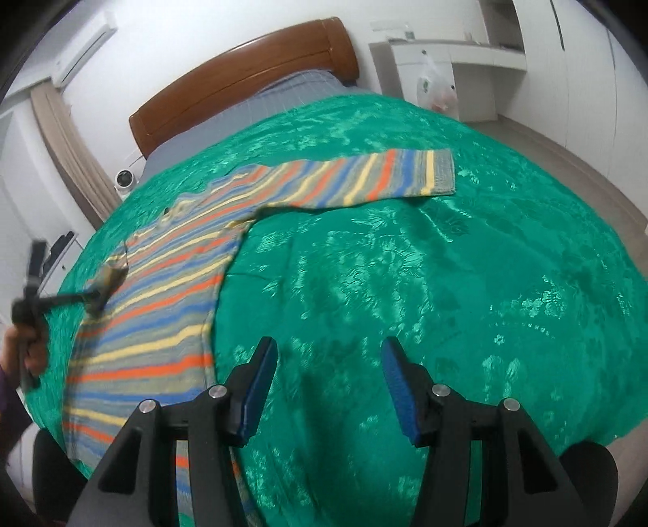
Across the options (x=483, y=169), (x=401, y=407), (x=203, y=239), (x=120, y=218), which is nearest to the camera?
(x=401, y=407)

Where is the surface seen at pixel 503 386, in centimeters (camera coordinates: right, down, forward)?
(9.5, 5.9, 10.1)

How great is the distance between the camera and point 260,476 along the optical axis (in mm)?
113

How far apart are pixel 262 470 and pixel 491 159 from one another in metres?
0.365

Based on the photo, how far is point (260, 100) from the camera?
45.72 inches

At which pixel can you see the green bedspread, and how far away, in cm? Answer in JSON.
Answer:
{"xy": [405, 284], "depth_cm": 16.9}

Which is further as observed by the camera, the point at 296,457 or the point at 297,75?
the point at 297,75

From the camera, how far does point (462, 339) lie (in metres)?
0.129

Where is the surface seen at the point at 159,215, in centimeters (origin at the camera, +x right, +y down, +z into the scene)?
(-38.1, -13.6, 45.9)

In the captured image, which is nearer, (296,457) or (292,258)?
(296,457)

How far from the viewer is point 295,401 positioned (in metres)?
0.138

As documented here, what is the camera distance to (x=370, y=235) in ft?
0.694

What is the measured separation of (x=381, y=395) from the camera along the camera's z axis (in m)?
0.126

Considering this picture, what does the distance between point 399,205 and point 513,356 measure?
0.170 m

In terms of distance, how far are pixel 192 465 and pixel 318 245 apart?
19.7cm

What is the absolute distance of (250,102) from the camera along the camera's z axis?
3.867ft

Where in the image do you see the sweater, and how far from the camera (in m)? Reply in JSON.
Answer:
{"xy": [162, 300], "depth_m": 0.227}

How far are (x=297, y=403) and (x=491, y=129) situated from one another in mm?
2319

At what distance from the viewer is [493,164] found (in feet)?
0.723
